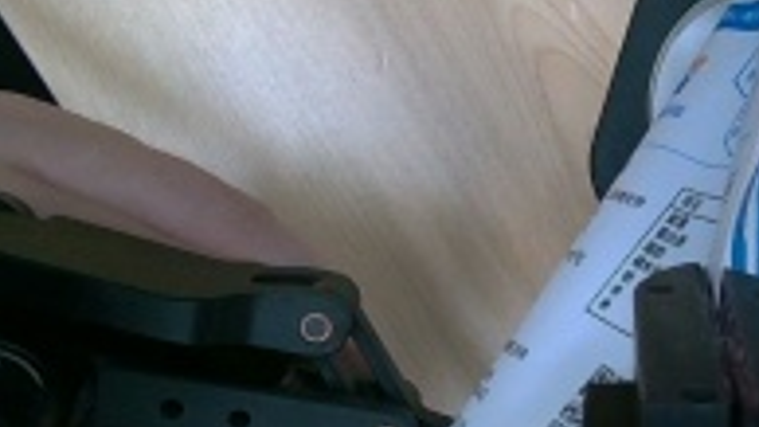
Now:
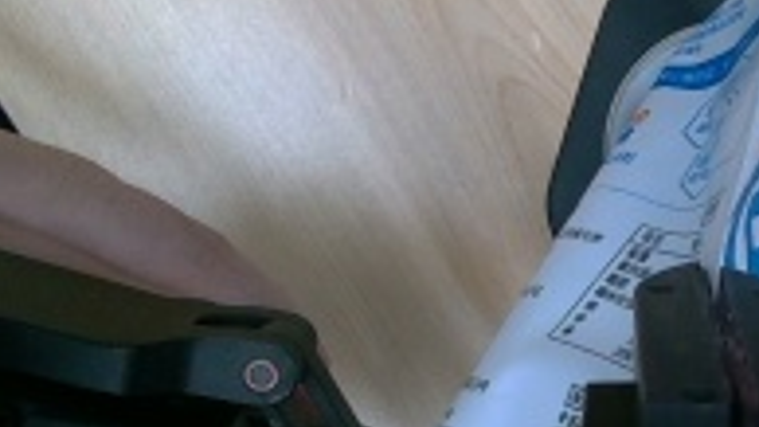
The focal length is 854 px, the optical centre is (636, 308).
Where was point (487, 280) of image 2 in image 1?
[523, 251]
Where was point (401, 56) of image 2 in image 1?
[437, 26]
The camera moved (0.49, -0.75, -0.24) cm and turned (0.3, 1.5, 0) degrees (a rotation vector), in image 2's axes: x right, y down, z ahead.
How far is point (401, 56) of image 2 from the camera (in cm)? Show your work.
Same point in image 1: (437, 26)
Lens distortion: small
Without the rotation = (437, 26) rotated by (-0.3, -1.5, 0) degrees = (414, 29)
Parallax in y = 29 - 56 = -27 px
Pixels from centre = 29 - 308 = -279 px
Depth = (focal length * move down - pixels from centre * move ahead) / parallax = (854 * (-0.75) - (-279) * (-0.24)) / (-27) = (-640.5 - 66.96) / (-27) = -707.46 / (-27) = 26.2 cm
